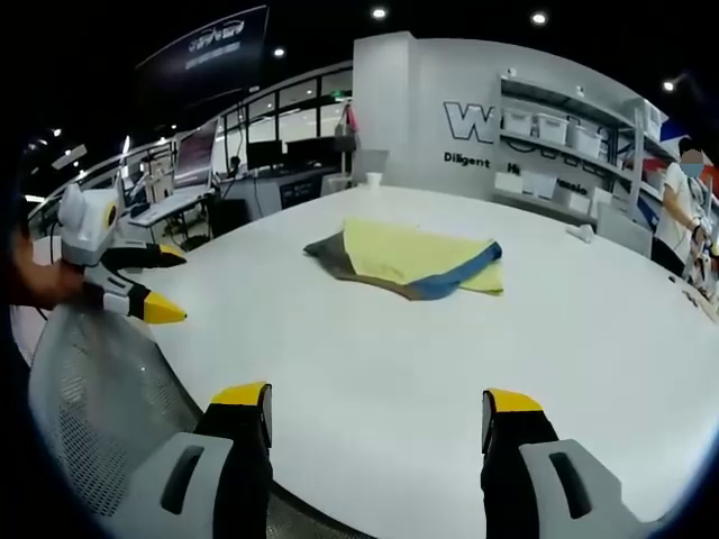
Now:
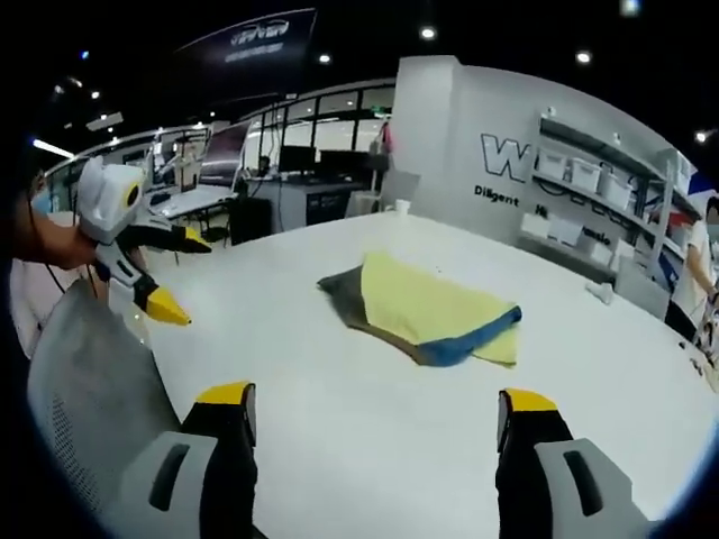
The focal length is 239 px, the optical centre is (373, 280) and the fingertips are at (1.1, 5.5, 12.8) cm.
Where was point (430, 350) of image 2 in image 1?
[418, 286]
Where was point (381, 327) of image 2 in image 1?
[369, 275]
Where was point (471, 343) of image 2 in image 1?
[456, 277]
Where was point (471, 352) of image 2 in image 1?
[457, 284]
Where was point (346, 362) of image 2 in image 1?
[340, 307]
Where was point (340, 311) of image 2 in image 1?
[328, 268]
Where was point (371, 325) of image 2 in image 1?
[359, 274]
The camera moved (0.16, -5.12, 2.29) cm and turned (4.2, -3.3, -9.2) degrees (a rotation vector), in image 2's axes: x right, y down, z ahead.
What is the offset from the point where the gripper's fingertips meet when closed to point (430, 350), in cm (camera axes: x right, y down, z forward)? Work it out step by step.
Same point in image 1: (418, 286)
Lens distortion: too large to triangulate
Estimated depth: about 32.1 cm
Right of the camera: about 8.1 cm
Down from the camera: about 9.9 cm
From the fingertips = (right, down, depth) - fingertips = (8.1, 9.9, 32.1) - (1.1, 5.5, 12.8) = (7.0, 4.4, 19.3) cm
If I closed now, would that point be between the fingertips? no
